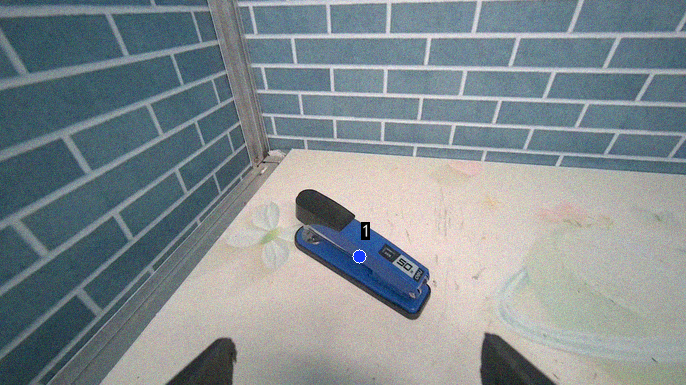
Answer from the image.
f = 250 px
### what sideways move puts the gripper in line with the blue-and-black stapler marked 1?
Right 0.3 centimeters

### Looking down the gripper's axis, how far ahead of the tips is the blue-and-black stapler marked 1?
About 12.0 centimeters

